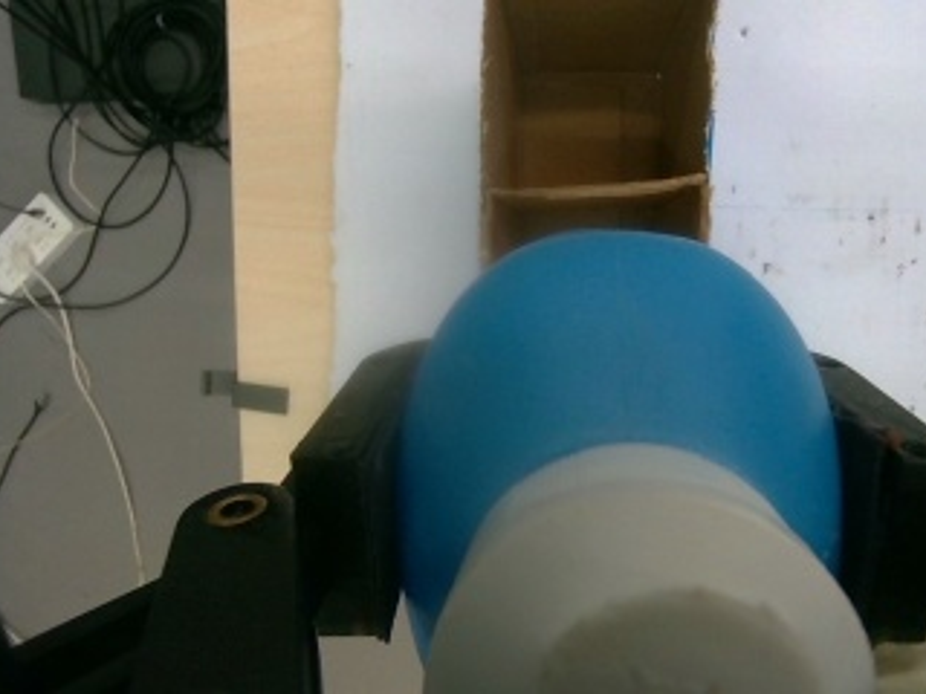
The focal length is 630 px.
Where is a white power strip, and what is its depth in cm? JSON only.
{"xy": [18, 241], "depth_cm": 121.7}
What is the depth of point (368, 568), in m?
0.074
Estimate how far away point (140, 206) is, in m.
1.187
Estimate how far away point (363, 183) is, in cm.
45.6
